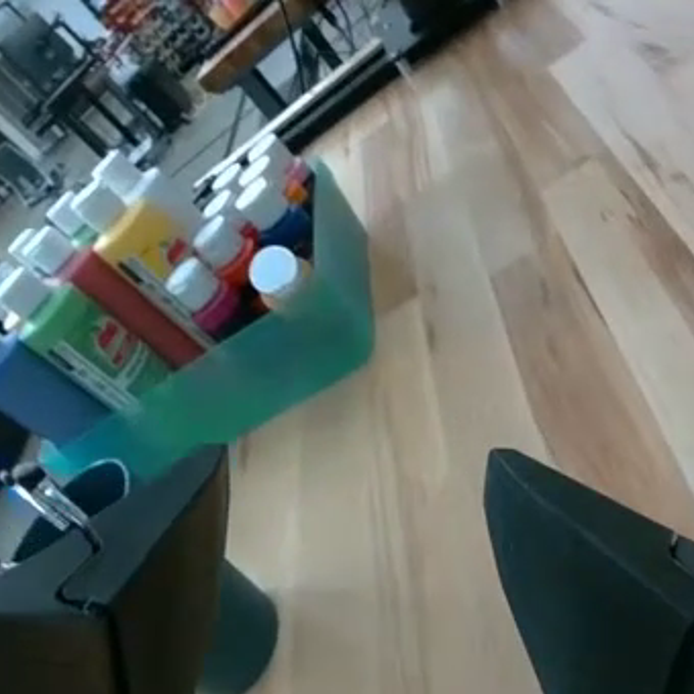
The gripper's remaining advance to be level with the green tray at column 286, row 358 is 275mm.
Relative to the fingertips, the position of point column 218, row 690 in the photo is lower.
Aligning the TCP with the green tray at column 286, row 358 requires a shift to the left.
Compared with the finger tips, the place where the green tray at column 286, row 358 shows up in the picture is higher.
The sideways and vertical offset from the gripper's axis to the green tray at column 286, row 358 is 23mm left and 70mm down.
